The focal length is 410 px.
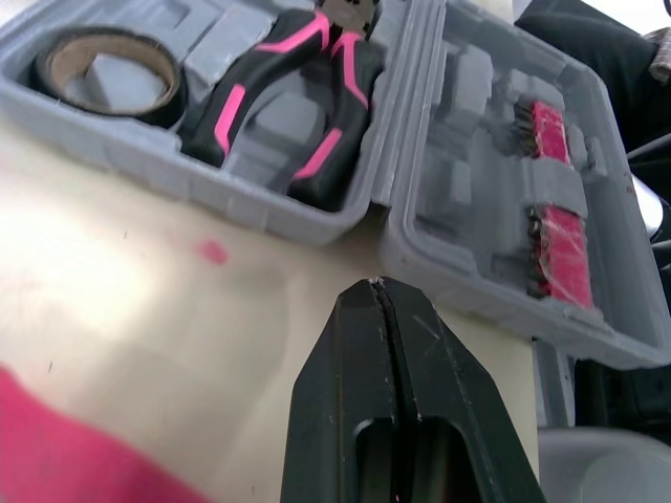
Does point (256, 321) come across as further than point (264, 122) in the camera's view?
No

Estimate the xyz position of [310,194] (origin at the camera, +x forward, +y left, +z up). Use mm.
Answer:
(127, 8, 18)

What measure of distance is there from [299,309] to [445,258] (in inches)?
1.93

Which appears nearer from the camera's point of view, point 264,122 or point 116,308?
point 116,308

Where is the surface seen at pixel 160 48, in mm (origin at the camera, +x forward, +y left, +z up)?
(132, 57, 66)

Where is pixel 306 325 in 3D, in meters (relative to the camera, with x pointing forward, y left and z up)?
(0.119, 0.009, -0.021)

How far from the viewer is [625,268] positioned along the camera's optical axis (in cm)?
17.1

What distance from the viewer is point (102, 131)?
4.36 inches

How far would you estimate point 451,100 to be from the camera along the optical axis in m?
0.190

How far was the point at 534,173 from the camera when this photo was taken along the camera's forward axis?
0.180 m

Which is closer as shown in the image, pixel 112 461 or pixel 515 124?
pixel 112 461

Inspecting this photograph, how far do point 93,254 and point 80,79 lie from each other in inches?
2.12

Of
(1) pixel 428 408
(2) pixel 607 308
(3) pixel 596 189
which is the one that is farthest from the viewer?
(3) pixel 596 189

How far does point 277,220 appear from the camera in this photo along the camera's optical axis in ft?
0.400

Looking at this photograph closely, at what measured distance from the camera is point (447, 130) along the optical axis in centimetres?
18.1

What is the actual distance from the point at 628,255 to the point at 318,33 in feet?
0.526

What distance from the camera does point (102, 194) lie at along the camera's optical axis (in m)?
0.111

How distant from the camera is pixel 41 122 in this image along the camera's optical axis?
0.364ft

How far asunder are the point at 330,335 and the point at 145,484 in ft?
0.184

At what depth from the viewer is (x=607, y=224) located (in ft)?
0.608

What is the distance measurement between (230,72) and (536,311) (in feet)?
0.430

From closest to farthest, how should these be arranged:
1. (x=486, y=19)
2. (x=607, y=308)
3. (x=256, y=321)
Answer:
(x=256, y=321) → (x=607, y=308) → (x=486, y=19)

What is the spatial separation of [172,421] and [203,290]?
33 mm
